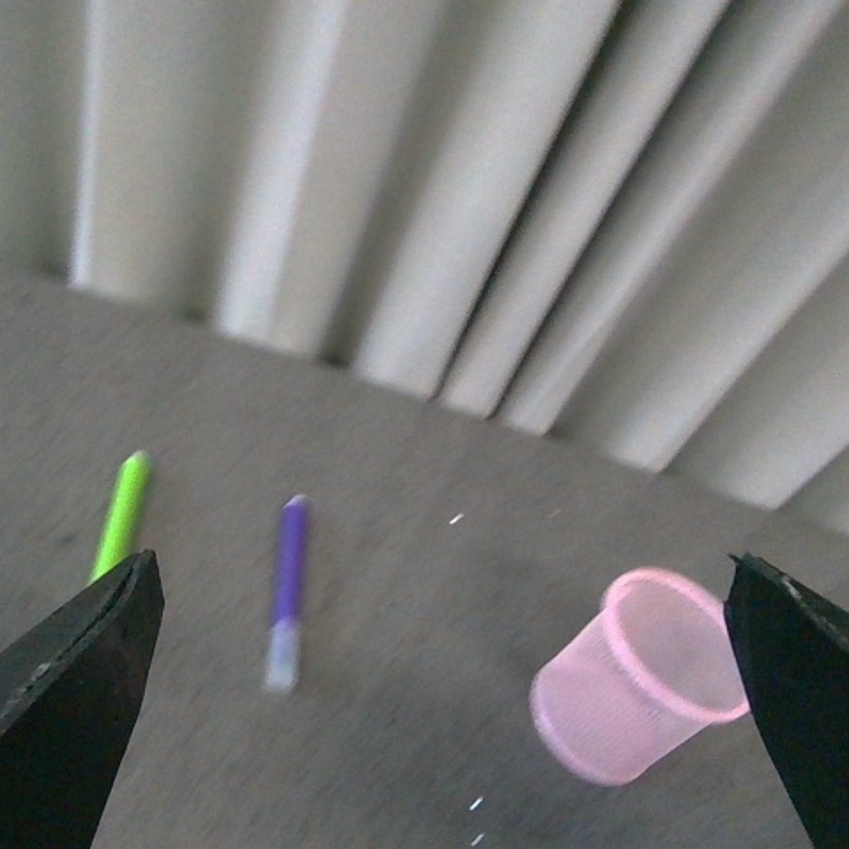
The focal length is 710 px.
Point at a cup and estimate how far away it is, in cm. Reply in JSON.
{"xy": [648, 676], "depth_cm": 35.2}
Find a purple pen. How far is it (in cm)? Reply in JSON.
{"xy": [282, 664], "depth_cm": 39.2}
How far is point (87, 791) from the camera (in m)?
0.08
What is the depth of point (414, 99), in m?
0.49
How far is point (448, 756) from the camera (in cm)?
39.1
